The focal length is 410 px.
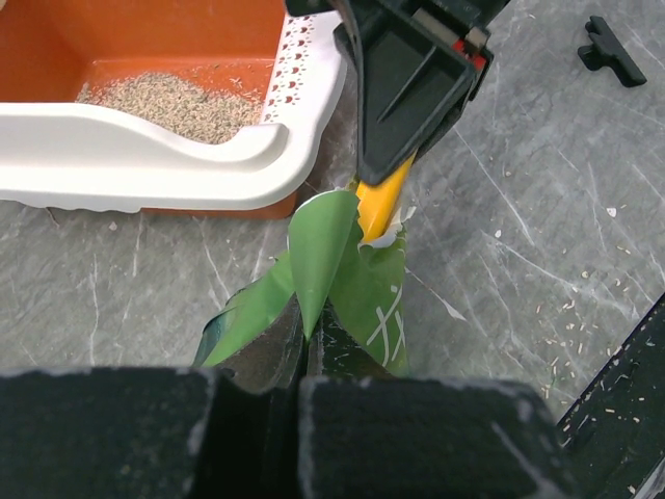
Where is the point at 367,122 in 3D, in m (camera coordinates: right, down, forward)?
(0.020, -0.071, 0.222)

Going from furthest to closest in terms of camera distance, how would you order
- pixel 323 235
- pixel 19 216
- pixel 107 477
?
pixel 19 216 > pixel 323 235 > pixel 107 477

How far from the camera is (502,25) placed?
0.478 m

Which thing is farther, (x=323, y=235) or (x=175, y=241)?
(x=175, y=241)

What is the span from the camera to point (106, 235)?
0.436 m

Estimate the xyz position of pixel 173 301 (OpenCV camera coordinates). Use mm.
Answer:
(-155, 49, 397)

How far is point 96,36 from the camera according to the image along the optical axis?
50.1 centimetres

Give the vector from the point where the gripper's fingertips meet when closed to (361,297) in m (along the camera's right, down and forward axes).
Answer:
(0.018, 0.001, 0.014)

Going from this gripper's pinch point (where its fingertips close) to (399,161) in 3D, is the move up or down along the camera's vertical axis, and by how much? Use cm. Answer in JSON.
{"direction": "up", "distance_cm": 6.6}

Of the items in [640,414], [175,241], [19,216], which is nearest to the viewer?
[640,414]

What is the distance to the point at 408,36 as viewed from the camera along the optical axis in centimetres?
21.8

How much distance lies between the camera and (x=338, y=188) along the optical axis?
421 millimetres

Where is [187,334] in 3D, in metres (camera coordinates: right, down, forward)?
(-0.135, 0.077, 0.382)

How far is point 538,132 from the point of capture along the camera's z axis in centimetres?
41.7

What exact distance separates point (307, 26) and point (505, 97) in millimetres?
227

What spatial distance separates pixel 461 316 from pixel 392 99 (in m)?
0.212

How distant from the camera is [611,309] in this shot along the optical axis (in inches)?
13.51

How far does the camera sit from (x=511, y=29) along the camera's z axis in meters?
0.473

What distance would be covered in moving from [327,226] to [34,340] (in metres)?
0.417

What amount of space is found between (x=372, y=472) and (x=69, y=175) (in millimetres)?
371

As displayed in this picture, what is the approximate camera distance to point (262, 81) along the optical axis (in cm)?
48.0

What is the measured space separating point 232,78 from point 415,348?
14.78 inches

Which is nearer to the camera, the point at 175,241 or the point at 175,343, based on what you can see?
the point at 175,343

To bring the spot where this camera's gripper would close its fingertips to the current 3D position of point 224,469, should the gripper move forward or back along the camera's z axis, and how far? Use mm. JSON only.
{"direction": "back", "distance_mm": 107}

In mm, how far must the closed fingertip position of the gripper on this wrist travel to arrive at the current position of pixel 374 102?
127

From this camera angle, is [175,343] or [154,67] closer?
[175,343]

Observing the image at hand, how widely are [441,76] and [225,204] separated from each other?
0.175 metres
